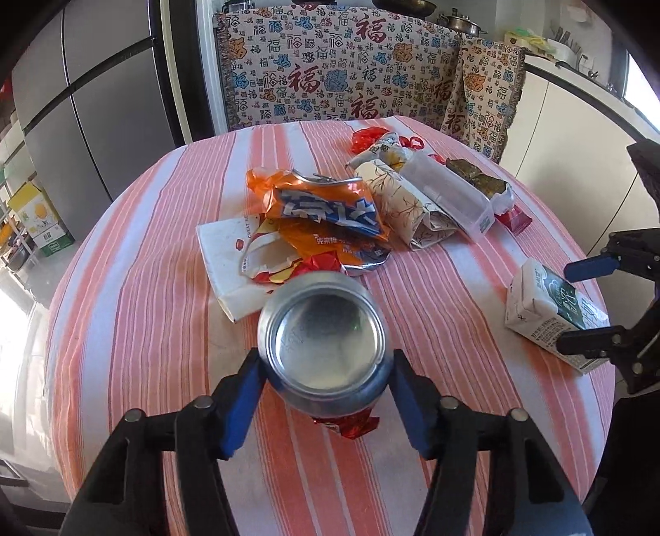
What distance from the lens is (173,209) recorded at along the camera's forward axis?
0.770ft

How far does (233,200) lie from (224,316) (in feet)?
0.444

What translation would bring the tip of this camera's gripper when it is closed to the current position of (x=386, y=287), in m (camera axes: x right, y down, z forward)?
(0.044, -0.033, 0.048)

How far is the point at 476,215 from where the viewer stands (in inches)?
6.69

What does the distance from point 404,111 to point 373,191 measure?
0.971 metres

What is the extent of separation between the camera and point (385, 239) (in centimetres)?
17.0

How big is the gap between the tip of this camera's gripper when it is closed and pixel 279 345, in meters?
0.032

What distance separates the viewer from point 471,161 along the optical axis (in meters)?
0.315

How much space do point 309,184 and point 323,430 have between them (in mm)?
147

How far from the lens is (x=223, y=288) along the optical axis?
0.512 ft

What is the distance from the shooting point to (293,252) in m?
0.165

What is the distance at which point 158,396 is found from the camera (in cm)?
12.4

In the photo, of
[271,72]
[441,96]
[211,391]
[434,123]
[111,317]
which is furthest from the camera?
[434,123]

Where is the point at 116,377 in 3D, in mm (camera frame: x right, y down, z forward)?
(-148, 66, 126)

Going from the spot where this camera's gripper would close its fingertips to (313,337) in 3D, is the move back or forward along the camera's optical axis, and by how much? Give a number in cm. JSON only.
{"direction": "back", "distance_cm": 2.2}

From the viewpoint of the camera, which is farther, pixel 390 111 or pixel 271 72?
pixel 390 111

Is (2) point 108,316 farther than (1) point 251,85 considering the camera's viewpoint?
No

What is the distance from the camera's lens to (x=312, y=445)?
4.59 inches

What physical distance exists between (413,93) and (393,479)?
1155mm

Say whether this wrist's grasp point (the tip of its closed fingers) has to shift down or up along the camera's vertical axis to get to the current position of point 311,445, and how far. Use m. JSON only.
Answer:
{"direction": "down", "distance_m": 0.051}

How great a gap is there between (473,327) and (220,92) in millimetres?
988

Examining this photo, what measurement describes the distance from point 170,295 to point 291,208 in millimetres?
114

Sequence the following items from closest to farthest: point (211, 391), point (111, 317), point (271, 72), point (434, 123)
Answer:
1. point (211, 391)
2. point (111, 317)
3. point (271, 72)
4. point (434, 123)

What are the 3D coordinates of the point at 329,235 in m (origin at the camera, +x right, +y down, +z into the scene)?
(0.003, -0.033, 0.167)

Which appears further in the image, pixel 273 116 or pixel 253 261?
pixel 273 116

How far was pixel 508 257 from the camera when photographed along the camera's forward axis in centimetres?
20.4

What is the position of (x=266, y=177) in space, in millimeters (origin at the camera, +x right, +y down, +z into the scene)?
(-50, -92, 199)
